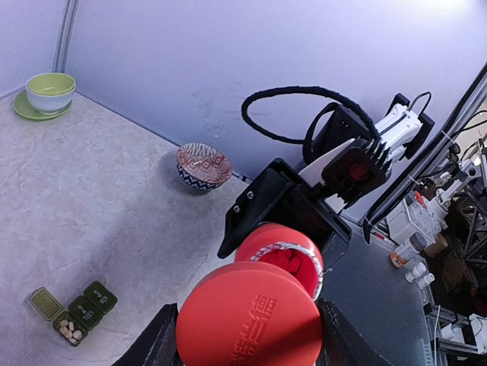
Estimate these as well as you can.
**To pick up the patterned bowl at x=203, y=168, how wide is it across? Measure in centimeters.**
11.3 cm

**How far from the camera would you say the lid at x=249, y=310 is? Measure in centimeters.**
8.1 cm

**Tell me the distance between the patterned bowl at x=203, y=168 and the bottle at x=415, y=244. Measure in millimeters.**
576 mm

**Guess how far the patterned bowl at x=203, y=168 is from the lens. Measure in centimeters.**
56.2 cm

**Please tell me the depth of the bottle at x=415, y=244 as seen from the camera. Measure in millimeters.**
605 mm

